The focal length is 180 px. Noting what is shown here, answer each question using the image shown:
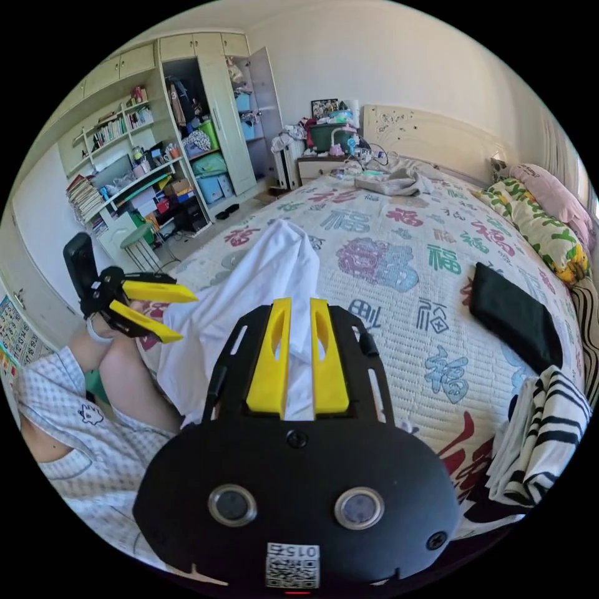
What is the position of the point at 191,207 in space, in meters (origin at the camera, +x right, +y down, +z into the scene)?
(-1.282, -1.145, 1.707)

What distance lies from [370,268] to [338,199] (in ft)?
1.587

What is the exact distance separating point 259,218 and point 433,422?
80.9 cm

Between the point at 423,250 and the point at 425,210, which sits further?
the point at 425,210

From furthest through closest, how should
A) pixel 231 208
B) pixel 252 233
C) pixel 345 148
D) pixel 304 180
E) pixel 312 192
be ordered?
pixel 231 208, pixel 304 180, pixel 345 148, pixel 312 192, pixel 252 233

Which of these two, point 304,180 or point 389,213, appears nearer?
point 389,213

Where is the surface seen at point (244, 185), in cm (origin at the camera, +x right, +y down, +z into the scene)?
(-79.3, -172.6, 217.6)

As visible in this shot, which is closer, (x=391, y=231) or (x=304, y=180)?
(x=391, y=231)

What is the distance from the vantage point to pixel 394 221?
51.8cm

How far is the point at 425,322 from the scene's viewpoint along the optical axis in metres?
0.281

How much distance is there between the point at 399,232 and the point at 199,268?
2.084 ft

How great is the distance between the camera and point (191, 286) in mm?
438

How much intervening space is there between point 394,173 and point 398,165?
2.058 ft

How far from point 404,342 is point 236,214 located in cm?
240.1

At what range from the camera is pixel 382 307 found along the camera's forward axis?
31.9cm

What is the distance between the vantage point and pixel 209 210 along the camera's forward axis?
1984mm

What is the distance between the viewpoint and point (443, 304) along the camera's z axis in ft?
0.959

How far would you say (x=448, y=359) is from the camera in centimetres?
22.8

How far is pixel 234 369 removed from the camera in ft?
0.232

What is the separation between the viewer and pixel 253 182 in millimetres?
2275

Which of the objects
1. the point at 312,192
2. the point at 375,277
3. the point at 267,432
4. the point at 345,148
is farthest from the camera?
the point at 345,148

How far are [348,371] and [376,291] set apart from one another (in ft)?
1.022

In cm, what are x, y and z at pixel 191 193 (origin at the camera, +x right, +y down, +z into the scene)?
(-127.7, -129.8, 162.9)
